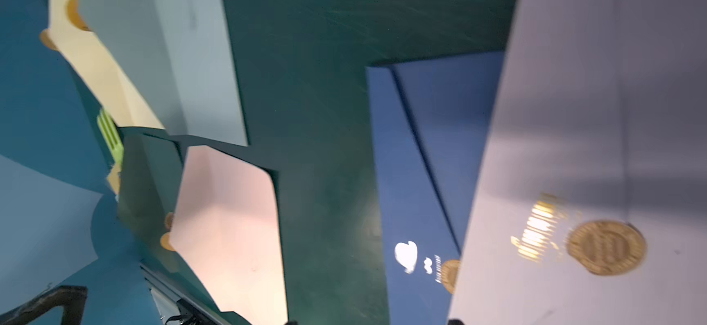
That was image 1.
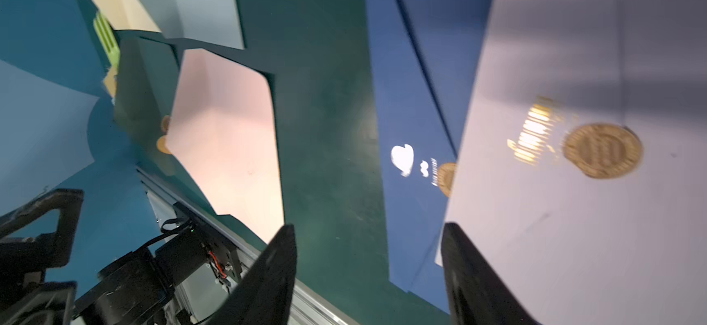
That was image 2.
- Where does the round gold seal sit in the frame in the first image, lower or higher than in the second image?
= lower
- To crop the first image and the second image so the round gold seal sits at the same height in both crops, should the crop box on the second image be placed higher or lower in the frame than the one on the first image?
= higher
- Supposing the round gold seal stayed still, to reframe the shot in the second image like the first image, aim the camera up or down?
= up
